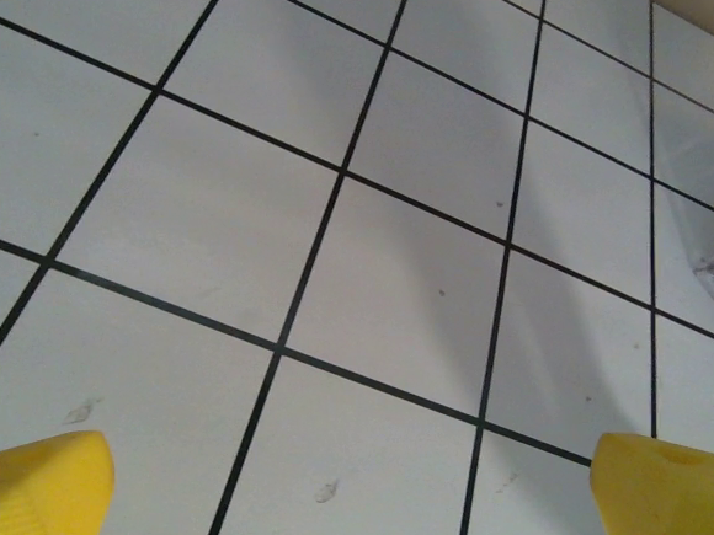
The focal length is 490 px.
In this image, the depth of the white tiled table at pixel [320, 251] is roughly 232 mm.
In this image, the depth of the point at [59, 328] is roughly 183 mm.
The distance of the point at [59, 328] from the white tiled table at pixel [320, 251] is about 114 mm.
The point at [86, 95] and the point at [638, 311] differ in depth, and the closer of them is the point at [86, 95].
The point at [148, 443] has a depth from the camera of 178 mm.
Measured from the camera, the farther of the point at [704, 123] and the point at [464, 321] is the point at [704, 123].
